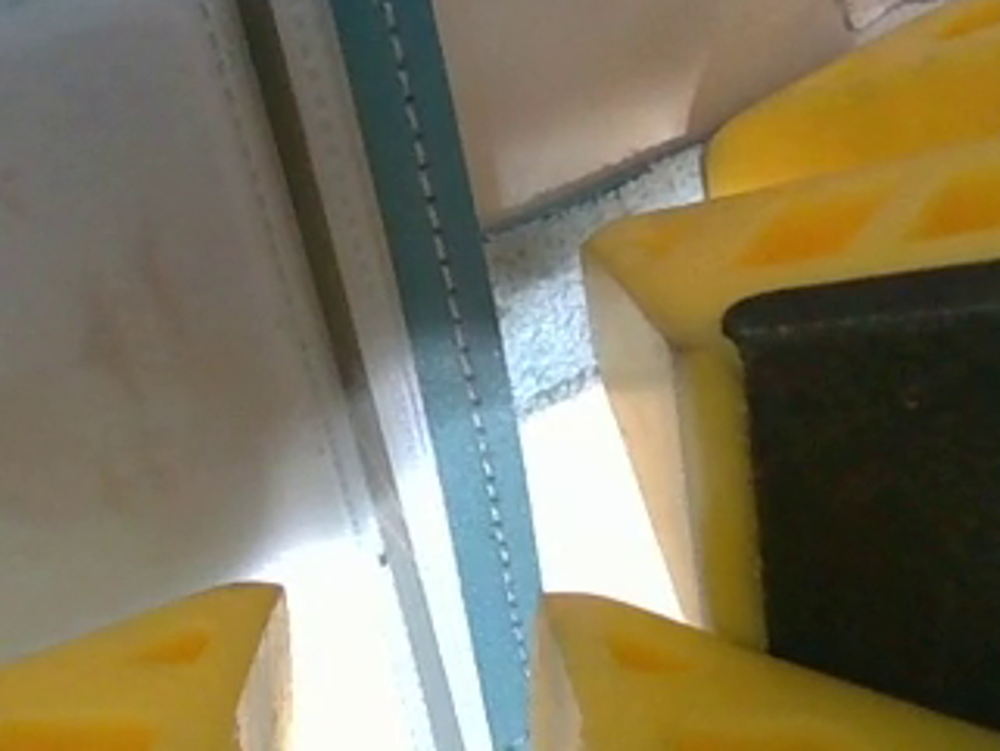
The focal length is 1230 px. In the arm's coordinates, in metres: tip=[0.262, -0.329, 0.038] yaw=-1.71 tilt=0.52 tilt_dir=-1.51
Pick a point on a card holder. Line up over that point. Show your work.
Card holder: at (437, 316)
Where the gripper would land: (317, 529)
Offset right in the image ~ 0.014 m
Offset up in the image ~ 0.018 m
Image right, in the arm's axes = (cos(yaw), sin(yaw)) = (cos(-1.71), sin(-1.71)) = (-0.139, -0.990)
Image up, in the arm's axes = (-sin(yaw), cos(yaw)) = (0.990, -0.139)
Move = offset right * image right + offset up * image up = 0.014 * (-0.139, -0.990) + 0.018 * (0.990, -0.139) = (0.016, -0.016) m
Target = tip + move = (0.262, -0.329) + (0.016, -0.016) = (0.278, -0.345) m
Distance to move = sqrt(0.016**2 + (-0.016)**2) = 0.023 m
Lined up before the move (within 0.02 m)? 0.023 >= 0.02, so no
